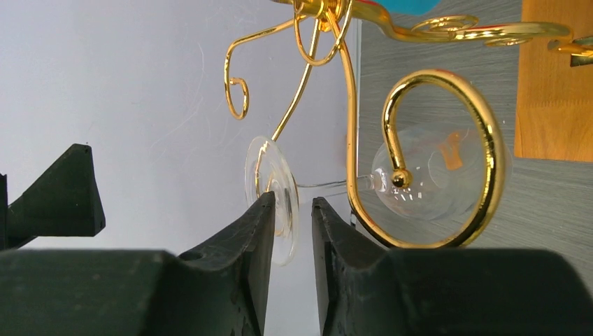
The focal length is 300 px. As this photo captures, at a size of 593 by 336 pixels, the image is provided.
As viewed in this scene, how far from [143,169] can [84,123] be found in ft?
0.38

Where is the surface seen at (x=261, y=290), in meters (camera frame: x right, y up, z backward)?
(-0.013, -0.044, -0.109)

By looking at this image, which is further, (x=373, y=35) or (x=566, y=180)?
(x=373, y=35)

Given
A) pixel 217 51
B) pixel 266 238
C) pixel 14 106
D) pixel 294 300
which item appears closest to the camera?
pixel 266 238

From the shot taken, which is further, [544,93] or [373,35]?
[373,35]

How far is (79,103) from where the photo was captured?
18.65 inches

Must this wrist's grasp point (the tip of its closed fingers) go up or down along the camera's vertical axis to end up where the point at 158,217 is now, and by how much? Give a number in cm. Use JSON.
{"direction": "down", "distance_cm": 7.3}

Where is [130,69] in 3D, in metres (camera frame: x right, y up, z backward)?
(-0.280, 0.165, -0.499)

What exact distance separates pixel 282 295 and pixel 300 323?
0.348ft

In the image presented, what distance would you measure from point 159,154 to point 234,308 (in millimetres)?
536

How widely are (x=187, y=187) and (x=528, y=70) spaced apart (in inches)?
21.47

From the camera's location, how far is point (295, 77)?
644 mm

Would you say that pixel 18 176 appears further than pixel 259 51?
No

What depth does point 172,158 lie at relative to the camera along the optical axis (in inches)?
21.86

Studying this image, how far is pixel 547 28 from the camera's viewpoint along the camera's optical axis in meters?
0.20

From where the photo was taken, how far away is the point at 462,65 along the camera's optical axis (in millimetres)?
414

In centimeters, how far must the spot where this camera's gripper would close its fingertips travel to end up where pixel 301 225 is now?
57.7

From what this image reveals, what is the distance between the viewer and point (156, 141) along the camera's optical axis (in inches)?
21.14

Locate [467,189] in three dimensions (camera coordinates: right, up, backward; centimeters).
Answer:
(24.1, -2.9, -42.7)

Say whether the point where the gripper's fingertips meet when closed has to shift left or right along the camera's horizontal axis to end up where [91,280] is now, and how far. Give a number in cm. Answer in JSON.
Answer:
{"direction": "left", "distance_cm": 1.9}

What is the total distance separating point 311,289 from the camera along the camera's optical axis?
759 mm

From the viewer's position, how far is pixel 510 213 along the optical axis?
379 millimetres

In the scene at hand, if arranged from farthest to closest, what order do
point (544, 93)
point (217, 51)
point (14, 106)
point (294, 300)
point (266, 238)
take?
point (294, 300)
point (217, 51)
point (14, 106)
point (544, 93)
point (266, 238)

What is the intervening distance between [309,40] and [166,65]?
295 mm

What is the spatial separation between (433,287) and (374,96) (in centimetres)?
58.2

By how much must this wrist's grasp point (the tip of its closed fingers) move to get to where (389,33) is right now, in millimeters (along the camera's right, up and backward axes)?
(61, 103, -43)

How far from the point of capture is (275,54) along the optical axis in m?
0.61
